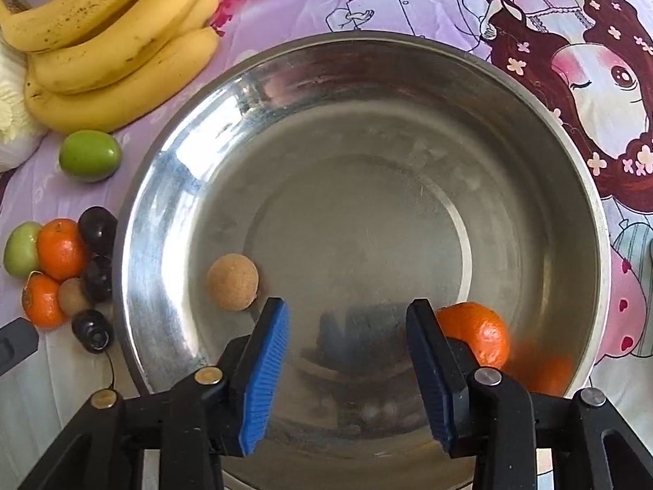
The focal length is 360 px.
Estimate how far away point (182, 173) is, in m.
0.185
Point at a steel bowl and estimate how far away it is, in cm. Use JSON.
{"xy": [378, 173], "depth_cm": 19.1}
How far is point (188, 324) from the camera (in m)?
0.171
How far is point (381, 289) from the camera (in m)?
0.171
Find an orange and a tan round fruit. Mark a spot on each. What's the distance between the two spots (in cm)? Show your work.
Orange: pixel (476, 325), depth ≈ 12.8 cm
Tan round fruit: pixel (234, 274), depth ≈ 16.1 cm
Gap in the image plane ≈ 10.3 cm
Depth gap = 16.1 - 12.8 = 3.3 cm
Straight-line distance = √(gap in the image plane² + depth gap²) = √(10.3² + 3.3²) = 10.8 cm
